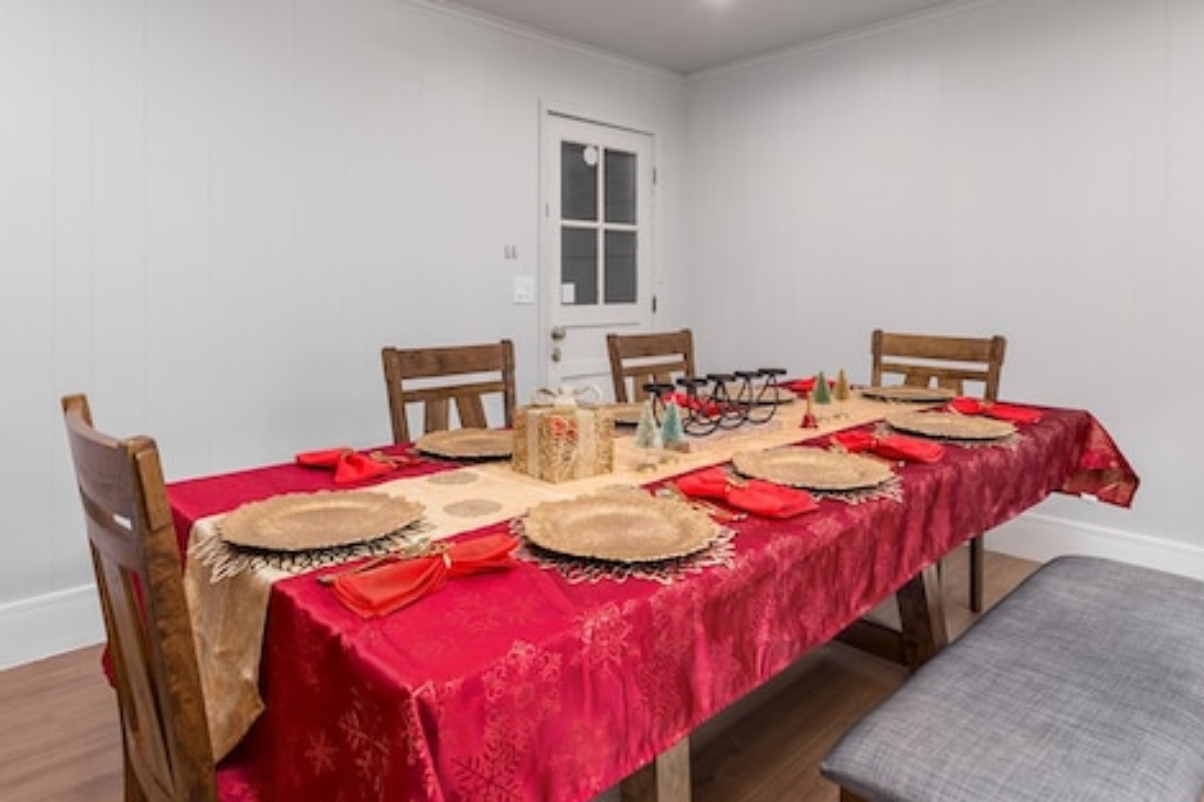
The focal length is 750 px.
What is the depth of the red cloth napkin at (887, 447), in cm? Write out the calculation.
Endpoints: (831, 439), (945, 453)
Actual size ≈ 25.7 cm
Size in the image = √((945 − 831)² + (453 − 439)²) = 115 px
Distance = focal length × actual size / size in the image = 750 × 25.7 / 115 = 167.6 cm
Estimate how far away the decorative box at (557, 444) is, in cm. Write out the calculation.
Endpoints: (512, 444), (614, 444)
Actual size ≈ 20.0 cm
Size in the image = 614 − 512 = 102 px
Distance = focal length × actual size / size in the image = 750 × 20.0 / 102 = 147.1 cm
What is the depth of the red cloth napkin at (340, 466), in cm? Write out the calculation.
Endpoints: (297, 465), (398, 465)
Actual size ≈ 21.2 cm
Size in the image = 398 − 297 = 101 px
Distance = focal length × actual size / size in the image = 750 × 21.2 / 101 = 157.4 cm
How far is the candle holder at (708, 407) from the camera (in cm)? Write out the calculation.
Endpoints: (653, 410), (789, 395)
Actual size ≈ 36.4 cm
Size in the image = √((789 − 653)² + (410 − 395)²) = 137 px
Distance = focal length × actual size / size in the image = 750 × 36.4 / 137 = 199.3 cm
